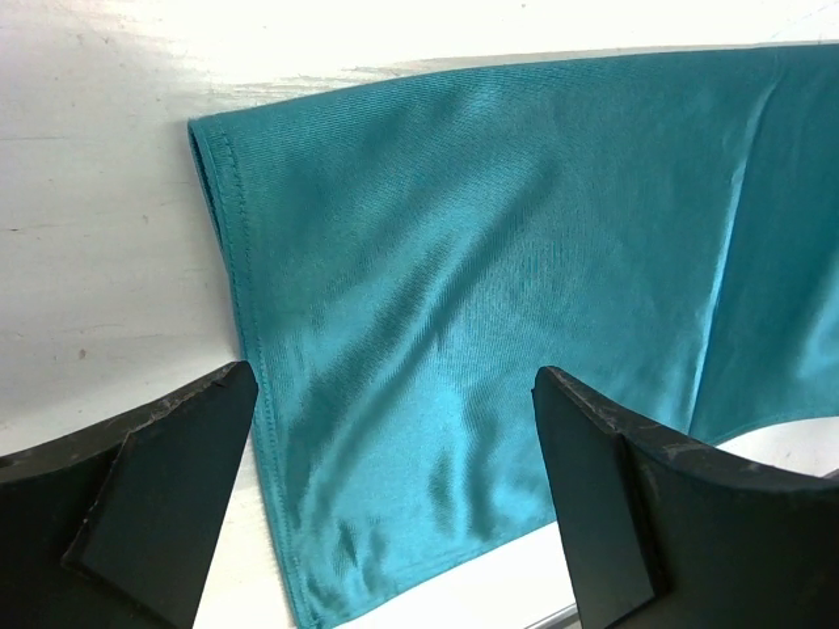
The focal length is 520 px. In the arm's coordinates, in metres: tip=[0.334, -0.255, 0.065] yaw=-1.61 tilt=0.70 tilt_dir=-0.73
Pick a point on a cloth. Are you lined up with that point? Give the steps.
Cloth: at (619, 222)
Where the gripper would land, going straight down: (336, 325)
Offset right in the image ≈ 0.132 m
Offset up in the image ≈ 0.028 m
Image right, in the arm's axes = (cos(yaw), sin(yaw)) = (cos(-1.61), sin(-1.61)) = (-0.039, -0.999)
Image up, in the arm's axes = (-sin(yaw), cos(yaw)) = (0.999, -0.039)
Move = offset right × image right + offset up × image up = 0.132 × (-0.039, -0.999) + 0.028 × (0.999, -0.039) = (0.023, -0.133) m
Goal = tip + move = (0.334, -0.255) + (0.023, -0.133) = (0.357, -0.388) m
Distance to move = √(0.023² + (-0.133)²) = 0.135 m
Lined up (within 0.02 m)? 0.135 ≥ 0.02, so no
